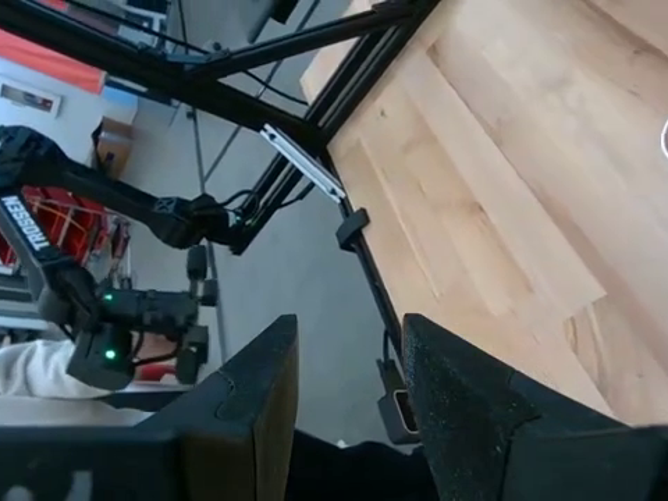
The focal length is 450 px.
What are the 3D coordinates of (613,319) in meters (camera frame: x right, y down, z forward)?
(0.214, 0.053, 0.355)

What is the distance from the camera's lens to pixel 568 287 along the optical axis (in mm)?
385

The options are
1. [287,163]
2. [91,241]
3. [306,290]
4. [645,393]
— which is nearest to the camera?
[645,393]

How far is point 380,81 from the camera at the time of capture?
63.3 centimetres

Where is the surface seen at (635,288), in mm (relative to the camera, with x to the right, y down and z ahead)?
(226, 29, 348)

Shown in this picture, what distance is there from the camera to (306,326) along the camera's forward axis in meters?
2.003

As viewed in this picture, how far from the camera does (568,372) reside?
0.371 meters

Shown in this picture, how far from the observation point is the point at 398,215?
55.5cm

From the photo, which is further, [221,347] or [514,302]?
[221,347]

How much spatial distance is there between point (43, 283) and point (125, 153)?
560.1 centimetres

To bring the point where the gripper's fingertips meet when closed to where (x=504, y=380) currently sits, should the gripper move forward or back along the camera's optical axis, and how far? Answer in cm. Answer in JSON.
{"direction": "back", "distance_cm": 3.7}

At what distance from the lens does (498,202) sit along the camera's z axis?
45.2cm

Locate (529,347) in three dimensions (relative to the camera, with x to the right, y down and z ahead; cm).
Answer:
(17.0, 8.4, 39.9)

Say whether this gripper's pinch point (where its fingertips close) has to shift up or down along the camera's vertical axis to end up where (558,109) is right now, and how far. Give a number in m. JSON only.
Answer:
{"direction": "up", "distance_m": 0.149}

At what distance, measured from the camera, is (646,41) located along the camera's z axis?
14.86 inches

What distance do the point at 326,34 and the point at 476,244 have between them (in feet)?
1.060

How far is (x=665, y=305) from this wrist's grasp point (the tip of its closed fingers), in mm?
321

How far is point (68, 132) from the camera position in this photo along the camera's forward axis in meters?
4.963

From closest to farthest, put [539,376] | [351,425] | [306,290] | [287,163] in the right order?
[539,376]
[287,163]
[351,425]
[306,290]

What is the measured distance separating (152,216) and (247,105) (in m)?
0.233

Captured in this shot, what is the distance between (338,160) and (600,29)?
356 millimetres

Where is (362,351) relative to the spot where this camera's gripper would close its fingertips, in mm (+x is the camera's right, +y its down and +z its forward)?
(100, 360, 1591)

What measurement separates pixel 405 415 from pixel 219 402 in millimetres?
404

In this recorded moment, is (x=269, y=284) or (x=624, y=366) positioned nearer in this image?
(x=624, y=366)

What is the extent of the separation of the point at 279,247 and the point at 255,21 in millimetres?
1548

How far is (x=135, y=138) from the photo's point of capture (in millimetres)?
5405
